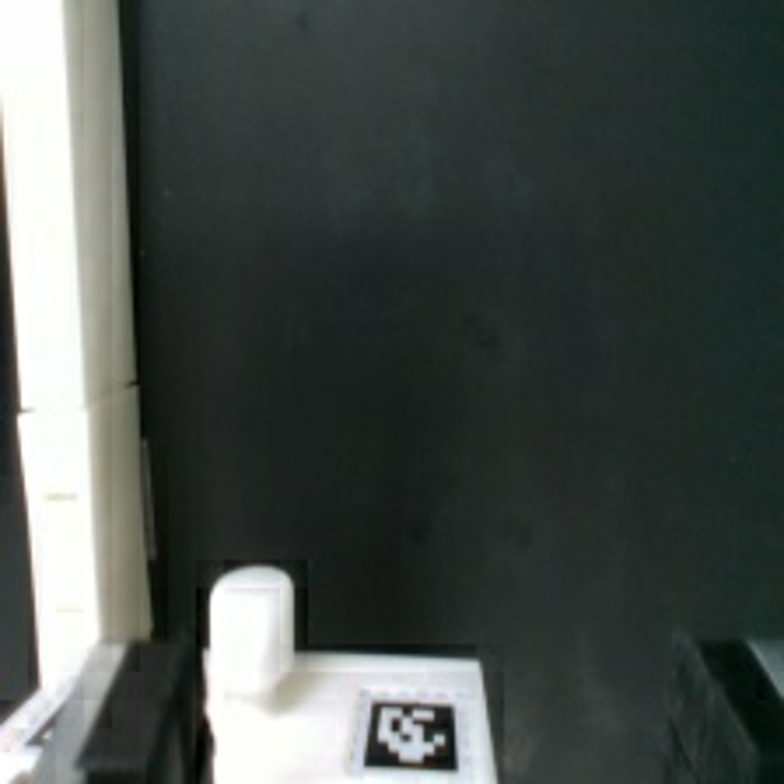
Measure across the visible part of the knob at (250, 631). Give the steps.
Physical span ≈ 2.0 cm
Edges: (208, 631), (292, 631)
Apparent span = 292 − 208 = 84 px
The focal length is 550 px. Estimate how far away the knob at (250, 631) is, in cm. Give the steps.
Distance from the camera = focal length × physical span / apparent span = 550 × 2.0 / 84 = 13.1 cm
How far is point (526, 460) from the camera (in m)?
0.19
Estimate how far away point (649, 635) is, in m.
0.19
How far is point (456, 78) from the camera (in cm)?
18.0
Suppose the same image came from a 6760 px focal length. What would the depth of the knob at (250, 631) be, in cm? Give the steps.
Distance from the camera = focal length × physical span / apparent span = 6760 × 2.0 / 84 = 161.0 cm
